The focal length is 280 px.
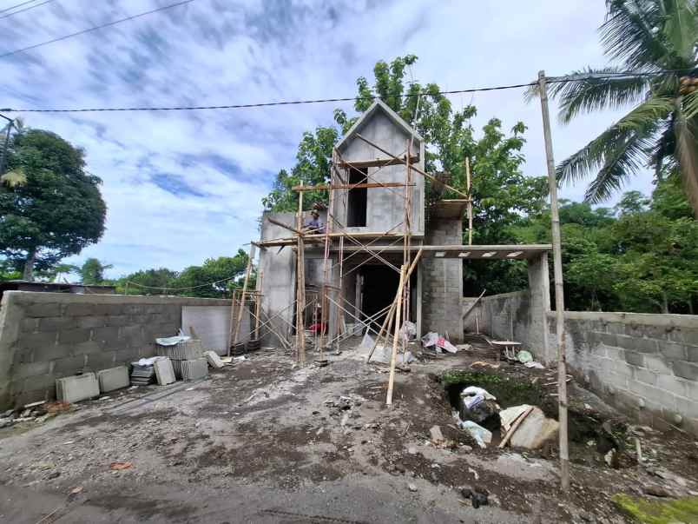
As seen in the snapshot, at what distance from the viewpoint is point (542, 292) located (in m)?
8.14

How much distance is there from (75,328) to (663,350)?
31.3 feet

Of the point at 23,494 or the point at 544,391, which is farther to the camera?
the point at 544,391

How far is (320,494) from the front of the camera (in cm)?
267

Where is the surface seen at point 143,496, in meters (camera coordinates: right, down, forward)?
(-1.91, 2.18, 2.63)

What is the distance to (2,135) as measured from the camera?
17672 mm

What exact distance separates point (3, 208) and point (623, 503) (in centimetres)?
3042

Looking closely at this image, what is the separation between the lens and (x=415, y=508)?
2.50 meters

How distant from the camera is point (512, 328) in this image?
1020cm

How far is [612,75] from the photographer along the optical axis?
3980 millimetres

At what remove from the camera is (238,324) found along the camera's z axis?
9.16 meters

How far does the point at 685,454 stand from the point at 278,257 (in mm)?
10098

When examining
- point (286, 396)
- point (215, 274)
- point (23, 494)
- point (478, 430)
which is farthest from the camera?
point (215, 274)

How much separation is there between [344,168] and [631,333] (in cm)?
925

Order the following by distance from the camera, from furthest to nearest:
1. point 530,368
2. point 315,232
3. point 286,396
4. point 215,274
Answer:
point 215,274 > point 315,232 > point 530,368 > point 286,396

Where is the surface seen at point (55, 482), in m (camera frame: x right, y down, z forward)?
(-2.93, 2.20, 2.81)

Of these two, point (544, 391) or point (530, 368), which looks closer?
point (544, 391)

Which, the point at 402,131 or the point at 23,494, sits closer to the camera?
the point at 23,494

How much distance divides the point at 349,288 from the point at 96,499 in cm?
942

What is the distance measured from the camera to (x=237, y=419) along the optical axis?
432 cm

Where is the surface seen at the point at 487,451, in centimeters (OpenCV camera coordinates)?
(175, 240, 358)

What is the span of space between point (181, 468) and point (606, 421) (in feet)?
20.2

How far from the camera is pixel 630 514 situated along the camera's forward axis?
2527 mm
